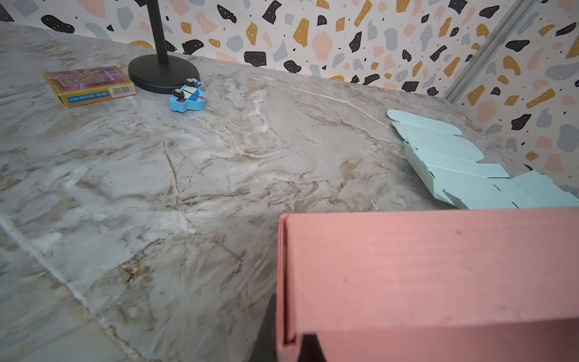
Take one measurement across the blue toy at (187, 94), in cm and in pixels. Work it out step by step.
Actual size ≈ 5.2 cm
Edges: (171, 97), (203, 92)
Size in the image = √((203 − 171)² + (97 − 92)²) = 32 px
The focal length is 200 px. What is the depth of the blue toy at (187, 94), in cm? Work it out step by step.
Distance from the camera = focal length × actual size ÷ size in the image = 200 × 5.2 ÷ 32 = 32.5 cm
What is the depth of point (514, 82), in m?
0.566
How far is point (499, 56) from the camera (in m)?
0.595
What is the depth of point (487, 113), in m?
0.616
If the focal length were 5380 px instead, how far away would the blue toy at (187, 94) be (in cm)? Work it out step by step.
Distance from the camera = focal length × actual size ÷ size in the image = 5380 × 5.2 ÷ 32 = 874.2 cm
